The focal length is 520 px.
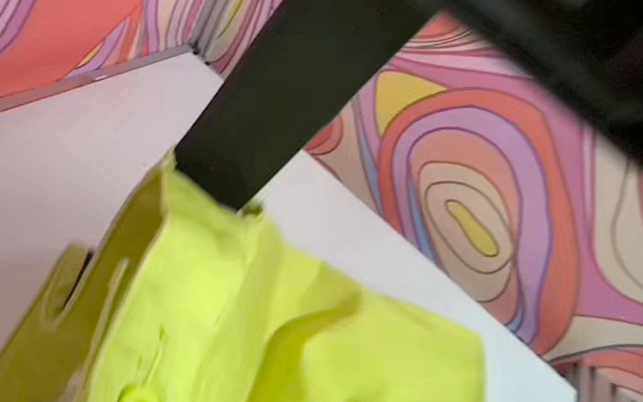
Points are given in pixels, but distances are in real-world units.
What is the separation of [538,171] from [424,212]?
0.162 metres

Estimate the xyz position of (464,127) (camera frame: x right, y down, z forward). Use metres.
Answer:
(0.187, -0.099, 0.785)

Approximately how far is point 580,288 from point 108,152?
2.121ft

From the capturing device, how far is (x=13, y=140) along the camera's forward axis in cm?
52.1

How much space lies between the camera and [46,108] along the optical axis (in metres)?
0.579

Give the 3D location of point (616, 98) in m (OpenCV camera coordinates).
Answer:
(0.065, -0.023, 0.138)

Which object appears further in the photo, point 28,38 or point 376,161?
point 376,161

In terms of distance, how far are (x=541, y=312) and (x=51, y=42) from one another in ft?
2.494

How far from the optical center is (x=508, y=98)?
0.748 metres

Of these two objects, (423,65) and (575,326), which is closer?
(423,65)

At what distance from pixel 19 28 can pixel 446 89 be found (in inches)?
22.53

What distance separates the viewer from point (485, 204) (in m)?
0.815

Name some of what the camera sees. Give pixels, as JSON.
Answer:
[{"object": "trousers", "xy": [247, 333]}, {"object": "strap", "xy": [290, 68]}]

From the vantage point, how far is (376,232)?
0.791 m

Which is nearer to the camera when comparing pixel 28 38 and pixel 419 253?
pixel 28 38

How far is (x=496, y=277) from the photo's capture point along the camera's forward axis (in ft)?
2.786

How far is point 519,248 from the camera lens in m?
0.819

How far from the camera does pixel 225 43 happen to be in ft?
2.926
